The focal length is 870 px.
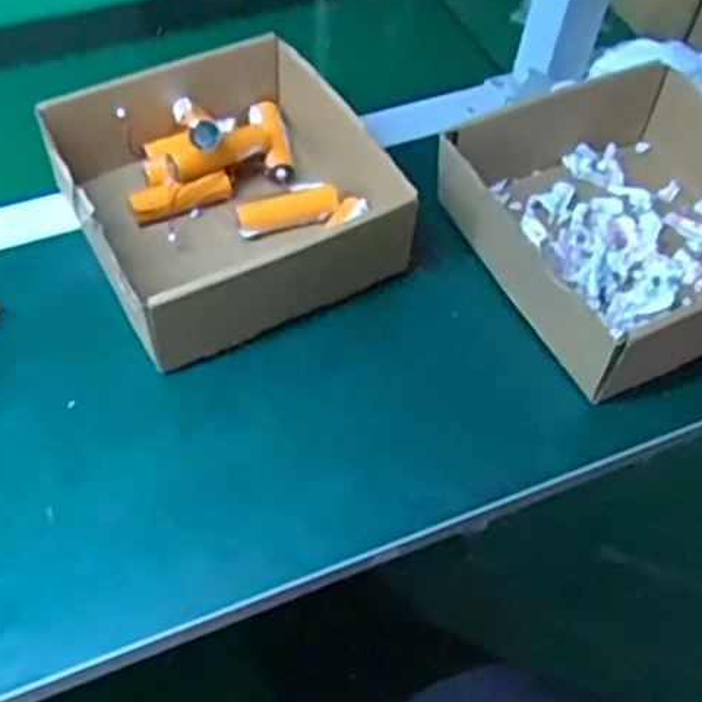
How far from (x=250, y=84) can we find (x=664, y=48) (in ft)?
1.048

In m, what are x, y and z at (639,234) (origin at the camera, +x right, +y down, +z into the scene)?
(0.202, -0.082, 0.618)

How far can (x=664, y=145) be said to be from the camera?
68.5cm

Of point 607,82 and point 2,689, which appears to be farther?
point 607,82

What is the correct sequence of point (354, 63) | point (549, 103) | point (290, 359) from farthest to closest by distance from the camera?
point (354, 63) → point (549, 103) → point (290, 359)

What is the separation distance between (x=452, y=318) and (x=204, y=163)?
20.4 cm

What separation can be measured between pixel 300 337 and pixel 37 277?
187 millimetres

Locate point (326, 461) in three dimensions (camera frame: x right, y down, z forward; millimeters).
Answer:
(-14, 64, 510)

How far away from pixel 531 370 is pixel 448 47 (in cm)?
44.2

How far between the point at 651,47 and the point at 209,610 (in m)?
0.529

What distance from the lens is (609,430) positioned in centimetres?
53.5

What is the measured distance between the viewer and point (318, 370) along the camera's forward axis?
21.34 inches

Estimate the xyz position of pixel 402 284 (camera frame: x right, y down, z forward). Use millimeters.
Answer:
(35, -45, 586)

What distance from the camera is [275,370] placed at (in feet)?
1.756

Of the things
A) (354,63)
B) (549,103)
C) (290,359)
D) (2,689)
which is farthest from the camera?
(354,63)

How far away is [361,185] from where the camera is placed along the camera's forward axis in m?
0.612

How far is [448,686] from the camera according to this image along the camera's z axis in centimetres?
68.9

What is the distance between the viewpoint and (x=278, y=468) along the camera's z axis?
50.3 cm

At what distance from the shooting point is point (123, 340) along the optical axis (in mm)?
548

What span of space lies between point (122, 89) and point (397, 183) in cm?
21.1

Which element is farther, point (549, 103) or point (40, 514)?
point (549, 103)

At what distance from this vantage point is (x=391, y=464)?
20.37 inches

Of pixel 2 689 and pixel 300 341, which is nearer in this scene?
pixel 2 689
